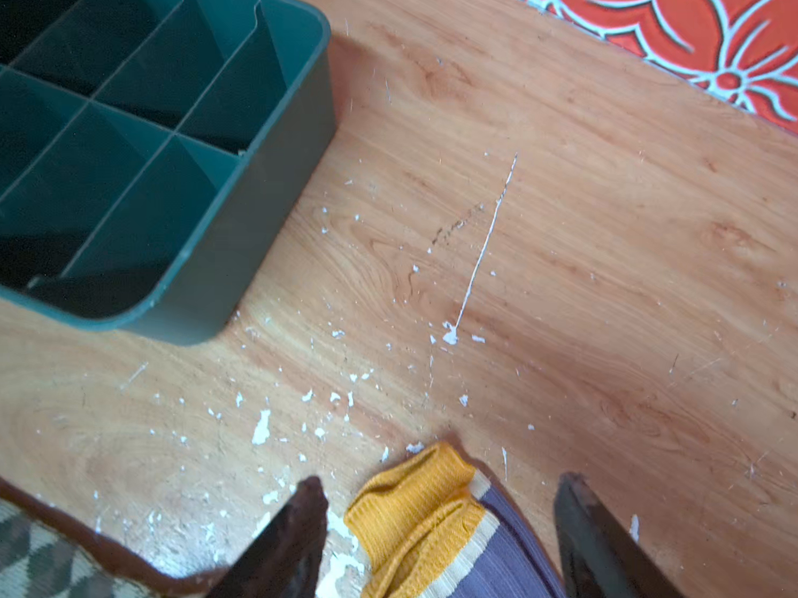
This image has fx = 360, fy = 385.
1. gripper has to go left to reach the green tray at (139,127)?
Yes
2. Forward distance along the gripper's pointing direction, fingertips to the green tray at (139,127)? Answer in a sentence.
The along-axis distance from the fingertips to the green tray at (139,127) works out to 199 millimetres.
